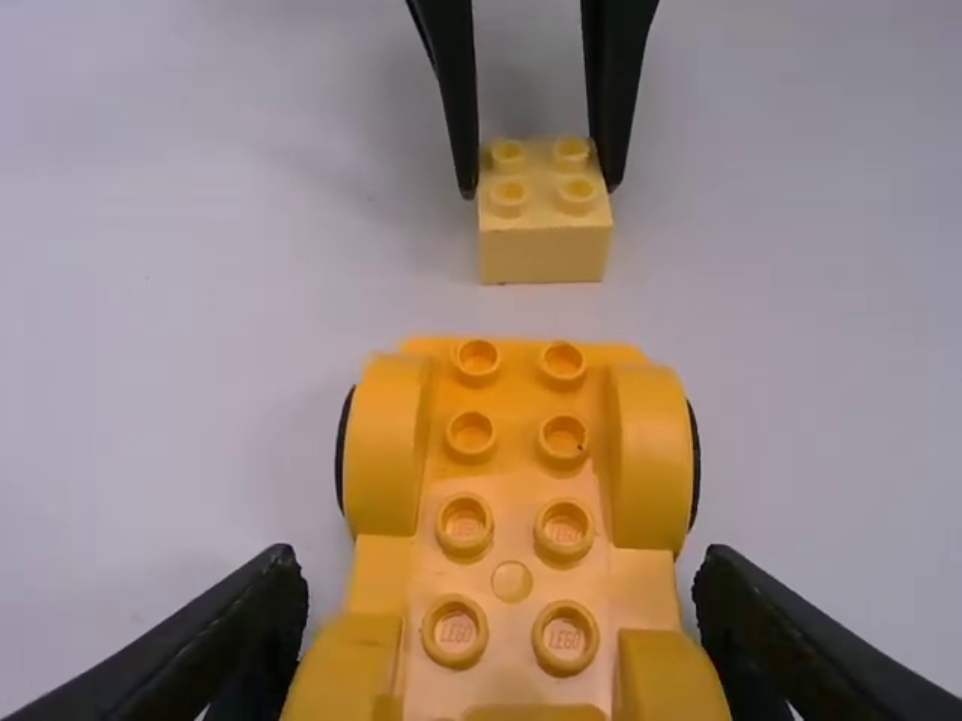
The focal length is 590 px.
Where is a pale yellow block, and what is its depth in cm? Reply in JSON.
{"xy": [546, 224], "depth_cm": 13.7}
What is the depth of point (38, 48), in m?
0.229
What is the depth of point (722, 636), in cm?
8.5
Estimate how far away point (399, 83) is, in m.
0.211
